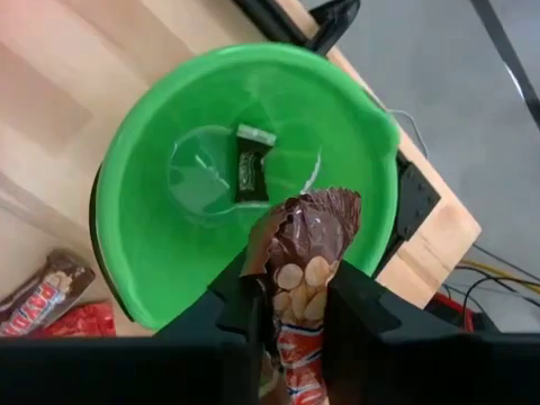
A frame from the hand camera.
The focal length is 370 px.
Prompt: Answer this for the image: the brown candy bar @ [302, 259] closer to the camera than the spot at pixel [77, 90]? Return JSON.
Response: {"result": true}

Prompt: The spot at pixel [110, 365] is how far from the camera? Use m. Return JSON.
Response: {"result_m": 0.033}

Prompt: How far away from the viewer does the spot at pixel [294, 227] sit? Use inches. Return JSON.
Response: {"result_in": 3.3}

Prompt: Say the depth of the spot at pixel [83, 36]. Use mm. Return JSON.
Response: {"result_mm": 258}

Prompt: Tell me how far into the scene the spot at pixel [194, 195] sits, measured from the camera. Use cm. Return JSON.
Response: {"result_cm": 30.3}

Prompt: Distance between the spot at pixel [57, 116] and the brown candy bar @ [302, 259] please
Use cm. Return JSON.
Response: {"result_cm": 25.4}

